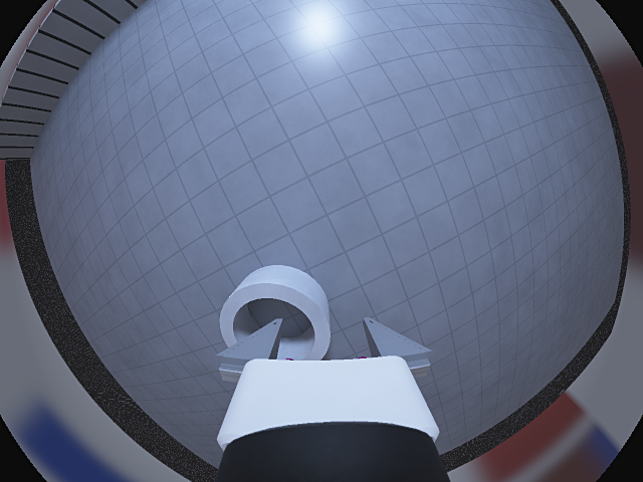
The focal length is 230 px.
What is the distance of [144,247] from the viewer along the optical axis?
0.727 feet

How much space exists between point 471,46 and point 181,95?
1.186ft

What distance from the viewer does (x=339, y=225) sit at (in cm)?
21.7

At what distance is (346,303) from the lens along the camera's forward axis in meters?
0.234

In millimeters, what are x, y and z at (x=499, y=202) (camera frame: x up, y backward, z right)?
(46, -210, 212)

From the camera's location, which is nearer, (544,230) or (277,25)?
(277,25)

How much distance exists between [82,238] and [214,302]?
27.0 cm

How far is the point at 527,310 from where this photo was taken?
24.3 centimetres

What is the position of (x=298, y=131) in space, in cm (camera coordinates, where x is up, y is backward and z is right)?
(10.4, -19.8, -2.1)

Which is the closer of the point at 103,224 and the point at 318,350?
the point at 318,350

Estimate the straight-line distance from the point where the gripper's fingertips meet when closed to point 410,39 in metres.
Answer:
0.304

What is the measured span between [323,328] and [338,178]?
0.450 ft

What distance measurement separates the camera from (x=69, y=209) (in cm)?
20.9

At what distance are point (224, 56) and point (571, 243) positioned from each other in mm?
579

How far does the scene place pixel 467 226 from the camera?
21.6cm

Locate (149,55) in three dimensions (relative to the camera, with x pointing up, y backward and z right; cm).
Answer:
(25.0, -16.8, -23.2)

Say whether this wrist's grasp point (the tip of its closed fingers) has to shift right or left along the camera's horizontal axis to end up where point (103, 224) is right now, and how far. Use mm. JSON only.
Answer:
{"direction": "left", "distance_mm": 307}

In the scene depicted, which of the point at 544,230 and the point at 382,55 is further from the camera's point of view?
the point at 544,230

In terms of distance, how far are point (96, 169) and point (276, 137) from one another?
0.277 metres

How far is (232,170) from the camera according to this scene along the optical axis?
205 millimetres

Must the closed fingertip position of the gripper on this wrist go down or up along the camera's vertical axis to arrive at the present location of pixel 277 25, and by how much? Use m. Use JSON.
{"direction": "up", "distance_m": 0.299}

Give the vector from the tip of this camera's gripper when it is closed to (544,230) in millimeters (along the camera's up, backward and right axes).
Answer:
(73, -62, 321)

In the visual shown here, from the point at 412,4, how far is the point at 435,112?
16.9 centimetres

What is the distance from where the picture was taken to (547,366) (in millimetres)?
280

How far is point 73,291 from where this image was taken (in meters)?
0.240
